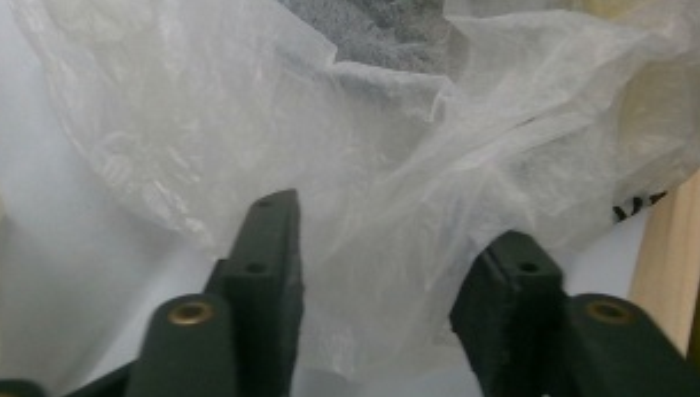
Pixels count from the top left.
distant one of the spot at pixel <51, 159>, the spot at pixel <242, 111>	the spot at pixel <51, 159>
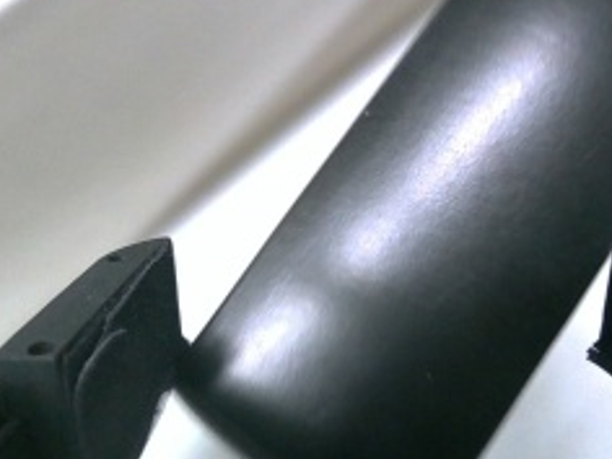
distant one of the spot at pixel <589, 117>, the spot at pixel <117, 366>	the spot at pixel <589, 117>
